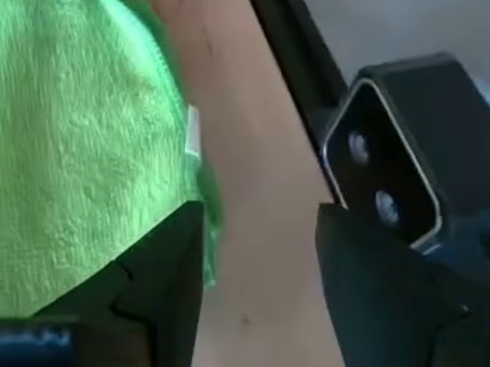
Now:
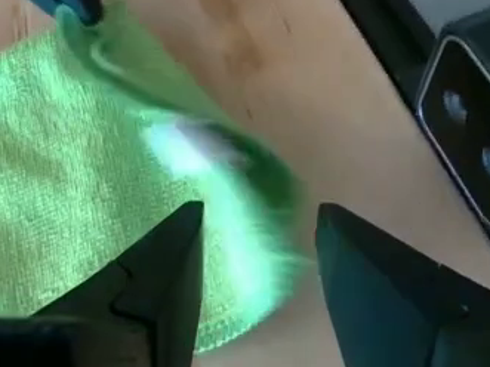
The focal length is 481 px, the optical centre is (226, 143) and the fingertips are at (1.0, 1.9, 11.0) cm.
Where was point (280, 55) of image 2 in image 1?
[200, 74]
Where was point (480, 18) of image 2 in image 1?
[392, 67]
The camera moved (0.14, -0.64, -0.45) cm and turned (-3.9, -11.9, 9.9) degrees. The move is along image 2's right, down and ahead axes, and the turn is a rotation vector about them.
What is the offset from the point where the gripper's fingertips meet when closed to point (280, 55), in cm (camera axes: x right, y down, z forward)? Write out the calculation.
In image 1: (200, 74)
Lens distortion: small
Without the rotation = (200, 74) rotated by (3.9, 11.9, -9.9) degrees = (286, 36)
Disparity in y = 36 - 55 = -19 px
Pixels from centre = 36 - 143 = -107 px
Depth = (focal length * move down - pixels from centre * move ahead) / disparity = (481 * (-0.64) - (-107) * (-0.45)) / (-19) = (-307.84 - 48.15) / (-19) = -355.99 / (-19) = 18.7 cm
Right of the camera = (x - centre x) * depth / focal length = (280 - 226) * 18.7 / 481 = 2.1 cm
Down from the camera = (y - centre y) * depth / focal length = (55 - 143) * 18.7 / 481 = -3.4 cm
Offset = (right, down, depth) - fingertips = (2.1, -3.4, 18.7) - (1.0, 1.9, 11.0) = (1.1, -5.3, 7.7) cm
If I closed now, would that point be between the fingertips? no
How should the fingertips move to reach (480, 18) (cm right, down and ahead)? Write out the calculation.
In image 1: (392, 67)
Lens distortion: small
Without the rotation = (392, 67) rotated by (3.9, 11.9, -9.9) degrees = (497, -16)
Disparity in y = -16 - 18 = -34 px
Pixels from centre = -16 - 143 = -159 px
Depth = (focal length * move down - pixels from centre * move ahead) / disparity = (481 * (-0.64) - (-159) * (-0.45)) / (-34) = (-307.84 - 71.55) / (-34) = -379.39 / (-34) = 11.2 cm
Right of the camera = (x - centre x) * depth / focal length = (480 - 226) * 11.2 / 481 = 5.9 cm
Down from the camera = (y - centre y) * depth / focal length = (18 - 143) * 11.2 / 481 = -2.9 cm
Offset = (right, down, depth) - fingertips = (5.9, -2.9, 11.2) - (1.0, 1.9, 11.0) = (4.9, -4.8, 0.2) cm
If I closed now, would that point be between the fingertips? no
